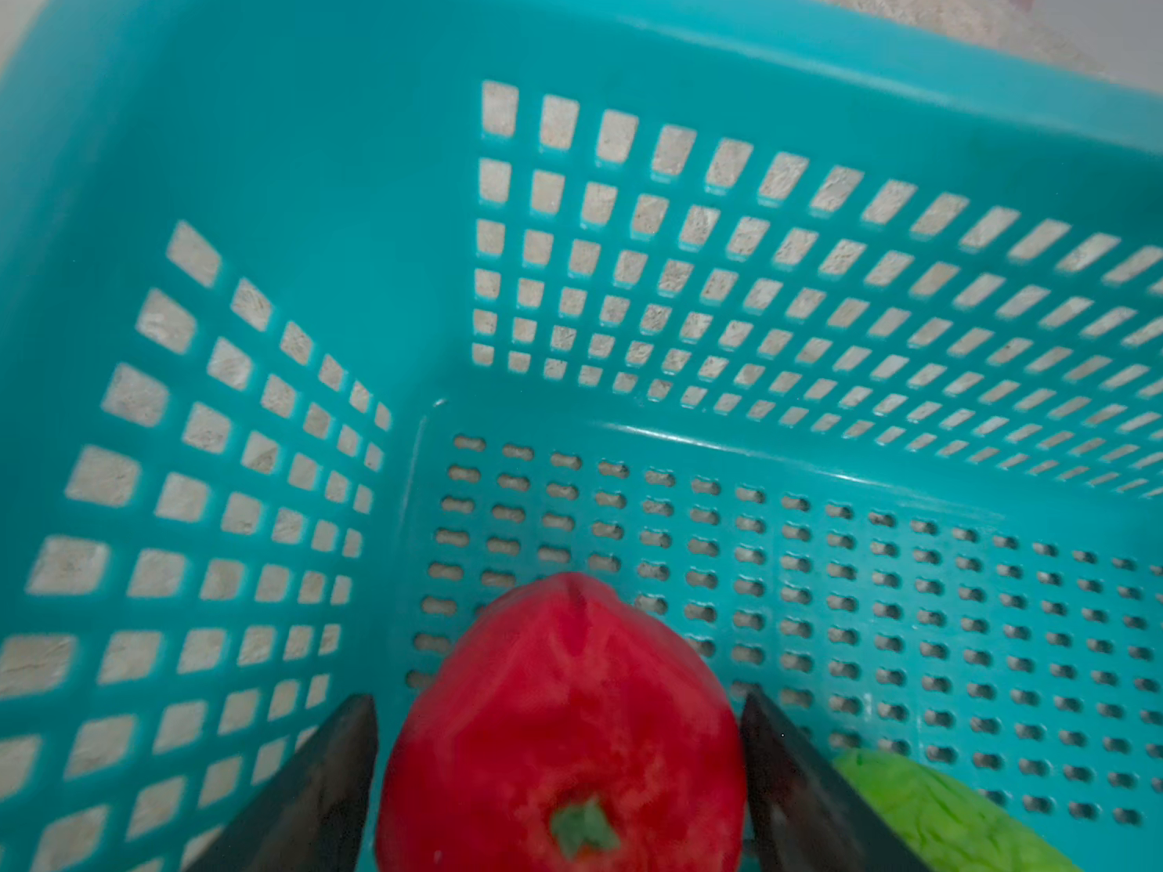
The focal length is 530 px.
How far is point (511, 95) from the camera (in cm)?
9.4
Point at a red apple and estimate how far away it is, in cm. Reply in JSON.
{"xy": [562, 742], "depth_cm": 7.8}
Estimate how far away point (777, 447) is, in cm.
16.7
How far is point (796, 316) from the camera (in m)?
0.126
